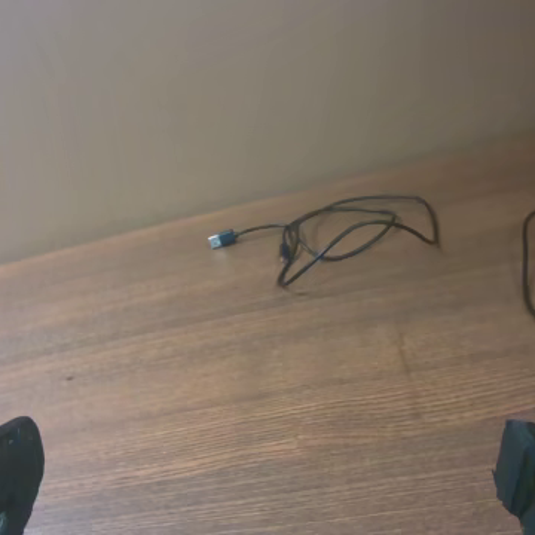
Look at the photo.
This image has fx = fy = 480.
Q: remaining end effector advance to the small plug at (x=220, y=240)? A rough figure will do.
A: Approximately 42 centimetres.
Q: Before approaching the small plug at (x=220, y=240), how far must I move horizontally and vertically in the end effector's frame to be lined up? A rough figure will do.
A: Left: 7 centimetres / down: 12 centimetres.
